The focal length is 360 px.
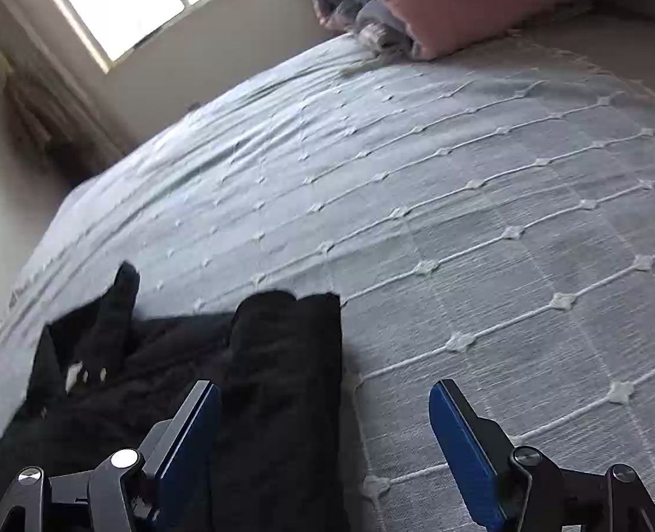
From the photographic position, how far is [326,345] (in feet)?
0.659

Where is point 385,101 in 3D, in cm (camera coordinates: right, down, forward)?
(8.6, -24.6, 49.5)

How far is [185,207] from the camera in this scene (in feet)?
1.789

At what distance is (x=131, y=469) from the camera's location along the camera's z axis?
0.064m

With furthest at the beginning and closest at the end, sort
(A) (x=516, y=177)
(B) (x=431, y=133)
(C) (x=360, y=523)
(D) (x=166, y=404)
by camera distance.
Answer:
(B) (x=431, y=133)
(A) (x=516, y=177)
(D) (x=166, y=404)
(C) (x=360, y=523)

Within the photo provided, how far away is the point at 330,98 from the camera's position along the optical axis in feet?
1.983

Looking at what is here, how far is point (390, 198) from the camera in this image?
1.075ft

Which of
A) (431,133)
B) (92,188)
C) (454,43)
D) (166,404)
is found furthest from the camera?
(92,188)

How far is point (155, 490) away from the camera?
6.3cm

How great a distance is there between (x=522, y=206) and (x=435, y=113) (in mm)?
212

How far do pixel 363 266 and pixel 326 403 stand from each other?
5.28 inches

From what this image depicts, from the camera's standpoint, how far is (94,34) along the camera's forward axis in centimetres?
168.5

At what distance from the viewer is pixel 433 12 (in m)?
0.487

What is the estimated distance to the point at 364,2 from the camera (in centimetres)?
65.5

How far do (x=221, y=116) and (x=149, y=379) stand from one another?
32.65 inches

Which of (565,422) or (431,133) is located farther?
(431,133)

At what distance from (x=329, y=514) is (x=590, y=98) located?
461 millimetres

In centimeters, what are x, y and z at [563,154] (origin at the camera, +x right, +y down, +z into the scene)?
(21.5, -10.6, 26.9)

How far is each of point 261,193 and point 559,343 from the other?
1.260 feet

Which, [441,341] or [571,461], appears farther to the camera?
[441,341]

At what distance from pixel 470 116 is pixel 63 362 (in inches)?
23.09

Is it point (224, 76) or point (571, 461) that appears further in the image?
point (224, 76)

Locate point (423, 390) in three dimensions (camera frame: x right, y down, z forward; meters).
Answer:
(0.055, 0.071, 0.193)
